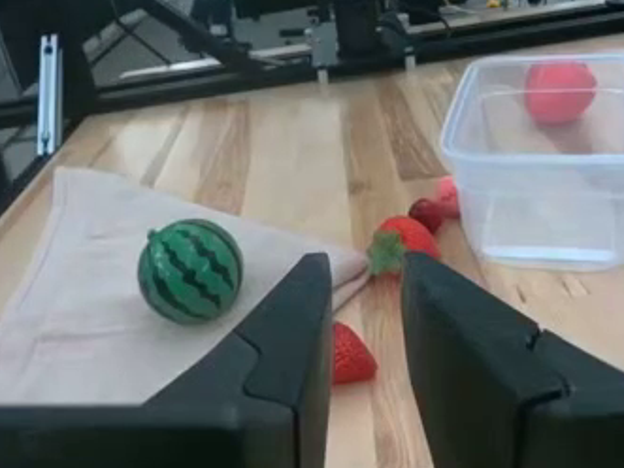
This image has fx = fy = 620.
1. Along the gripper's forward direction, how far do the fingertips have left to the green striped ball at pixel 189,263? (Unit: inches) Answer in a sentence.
For the fingertips to be even with the green striped ball at pixel 189,263, the arm must advance 8.4 inches.
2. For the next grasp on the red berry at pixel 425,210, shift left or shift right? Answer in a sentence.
The side of the gripper that the red berry at pixel 425,210 is on is the right.
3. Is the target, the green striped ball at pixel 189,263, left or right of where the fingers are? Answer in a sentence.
Aligning the TCP with the green striped ball at pixel 189,263 requires a shift to the left.
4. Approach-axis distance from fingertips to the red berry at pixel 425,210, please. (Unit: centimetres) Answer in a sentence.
The forward distance from the fingertips along the gripper's axis to the red berry at pixel 425,210 is 29.3 centimetres.
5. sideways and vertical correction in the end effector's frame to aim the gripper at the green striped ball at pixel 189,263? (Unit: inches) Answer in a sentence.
The sideways and vertical offset from the gripper's axis to the green striped ball at pixel 189,263 is 3.1 inches left and 4.6 inches down.
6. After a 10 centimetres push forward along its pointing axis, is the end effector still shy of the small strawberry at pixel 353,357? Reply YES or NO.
YES.
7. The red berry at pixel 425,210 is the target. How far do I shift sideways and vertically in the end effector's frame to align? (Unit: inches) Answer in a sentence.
To center the red berry at pixel 425,210 on the tool axis, the gripper moves 2.8 inches right and 4.8 inches down.
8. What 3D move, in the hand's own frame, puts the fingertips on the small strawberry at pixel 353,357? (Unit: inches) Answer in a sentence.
Using the gripper's own axes, the move from the fingertips to the small strawberry at pixel 353,357 is 0.5 inches right, 5.7 inches down and 6.4 inches forward.
